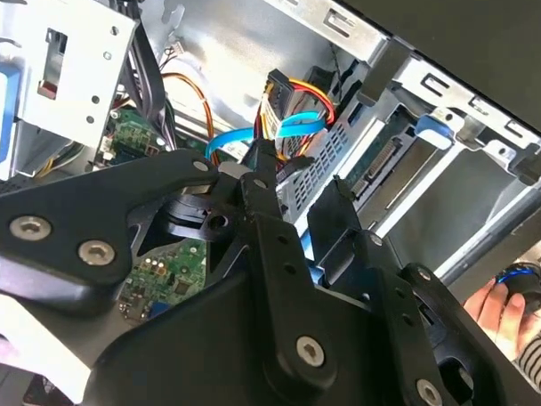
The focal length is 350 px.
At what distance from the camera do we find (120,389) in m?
0.051

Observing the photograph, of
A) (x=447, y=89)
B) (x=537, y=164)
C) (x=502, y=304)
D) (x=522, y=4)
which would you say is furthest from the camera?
(x=502, y=304)

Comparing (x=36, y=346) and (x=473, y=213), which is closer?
(x=36, y=346)

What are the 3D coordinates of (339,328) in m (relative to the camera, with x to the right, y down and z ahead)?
(0.016, 0.029, 0.080)

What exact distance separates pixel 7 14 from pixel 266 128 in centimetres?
11.3

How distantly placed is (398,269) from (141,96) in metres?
0.160

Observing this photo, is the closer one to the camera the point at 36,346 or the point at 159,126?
the point at 36,346

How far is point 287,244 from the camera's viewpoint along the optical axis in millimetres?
89

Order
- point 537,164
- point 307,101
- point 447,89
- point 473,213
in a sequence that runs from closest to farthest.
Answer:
point 447,89 < point 537,164 < point 473,213 < point 307,101

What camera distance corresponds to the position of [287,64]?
295 millimetres

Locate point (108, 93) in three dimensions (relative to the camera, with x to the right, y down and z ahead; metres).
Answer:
(-0.068, -0.046, 0.147)

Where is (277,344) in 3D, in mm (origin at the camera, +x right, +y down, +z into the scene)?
(1, 25, 62)

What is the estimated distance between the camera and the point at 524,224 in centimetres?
17.5

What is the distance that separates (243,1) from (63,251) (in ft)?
0.862

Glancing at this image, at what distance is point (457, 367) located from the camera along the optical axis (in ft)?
0.308

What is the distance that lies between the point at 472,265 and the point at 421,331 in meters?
0.132

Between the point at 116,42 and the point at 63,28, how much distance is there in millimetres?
19

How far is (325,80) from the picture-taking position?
264 mm

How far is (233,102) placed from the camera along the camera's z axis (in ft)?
1.024

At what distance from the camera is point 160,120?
23.3cm

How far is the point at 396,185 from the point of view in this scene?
18.6cm

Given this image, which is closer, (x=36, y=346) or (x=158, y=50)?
(x=36, y=346)

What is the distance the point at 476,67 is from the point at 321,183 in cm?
9.6
